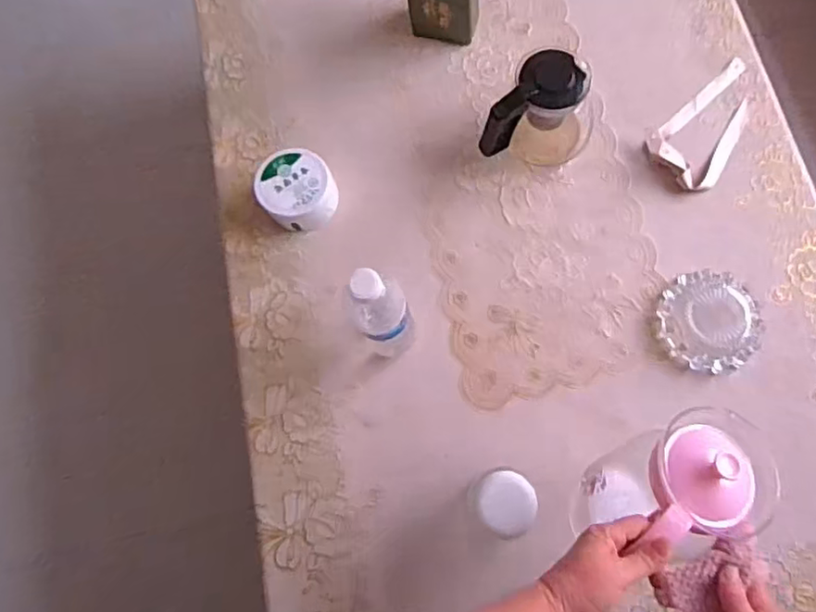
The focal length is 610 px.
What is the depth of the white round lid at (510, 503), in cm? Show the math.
Opposite edges: (506, 468), (506, 539)
Physical size ≈ 7.1 cm
Apparent size = 539 - 468 = 71 px
Depth = focal length * physical size / apparent size = 610 * 7.1 / 71 = 61.0 cm
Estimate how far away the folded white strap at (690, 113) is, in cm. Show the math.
Opposite edges: (647, 153), (745, 64)
Physical size ≈ 18.0 cm
Apparent size = sqrt((745 - 647)^2 + (153 - 64)^2) = 132 px
Depth = focal length * physical size / apparent size = 610 * 18.0 / 132 = 83.2 cm
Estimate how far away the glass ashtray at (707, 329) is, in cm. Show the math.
Opposite edges: (653, 322), (762, 322)
Physical size ≈ 13.6 cm
Apparent size = 762 - 653 = 109 px
Depth = focal length * physical size / apparent size = 610 * 13.6 / 109 = 76.1 cm
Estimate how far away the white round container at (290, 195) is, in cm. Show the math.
Opposite edges: (252, 189), (338, 189)
Physical size ≈ 11.0 cm
Apparent size = 338 - 252 = 86 px
Depth = focal length * physical size / apparent size = 610 * 11.0 / 86 = 78.0 cm
